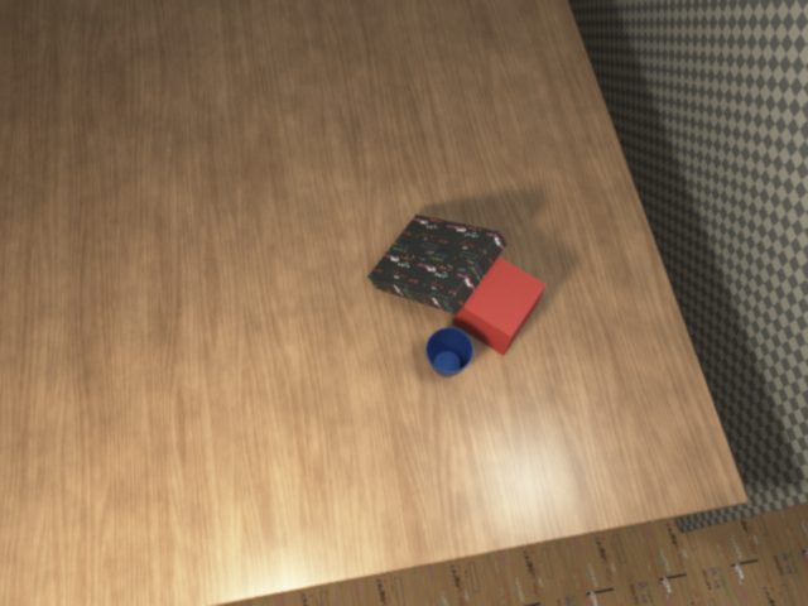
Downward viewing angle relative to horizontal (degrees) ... 67
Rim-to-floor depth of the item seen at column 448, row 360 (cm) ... 6.3
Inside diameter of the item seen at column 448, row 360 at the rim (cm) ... 6.3
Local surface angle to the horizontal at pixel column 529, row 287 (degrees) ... 0
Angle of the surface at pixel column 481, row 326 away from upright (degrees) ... 1
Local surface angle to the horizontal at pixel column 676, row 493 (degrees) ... 0
